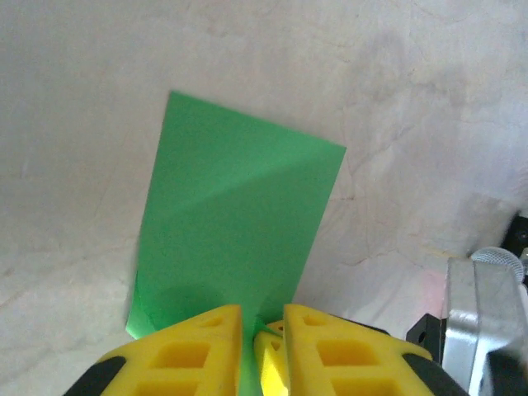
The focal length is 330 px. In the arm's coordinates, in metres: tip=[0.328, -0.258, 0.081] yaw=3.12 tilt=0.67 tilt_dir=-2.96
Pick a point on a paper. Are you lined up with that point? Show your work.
Paper: pixel (241, 185)
Spot straight below the gripper: (173, 245)
Offset right in the picture ≈ 0.035 m
Offset up in the picture ≈ 0.021 m
Picture right, in the arm's axes = (cos(yaw), sin(yaw)) = (cos(3.12), sin(3.12)) = (-1.000, 0.022)
Picture up, in the arm's axes = (-sin(yaw), cos(yaw)) = (-0.022, -1.000)
Move = offset right · picture right + offset up · picture up = 0.035 · (-1.000, 0.022) + 0.021 · (-0.022, -1.000) = (-0.035, -0.020) m
Goal = tip + move = (0.328, -0.258) + (-0.035, -0.020) = (0.293, -0.278) m
Length of the move = √((-0.035)² + (-0.020)²) = 0.040 m
Lined up (within 0.02 m)? 0.040 ≥ 0.02, so no
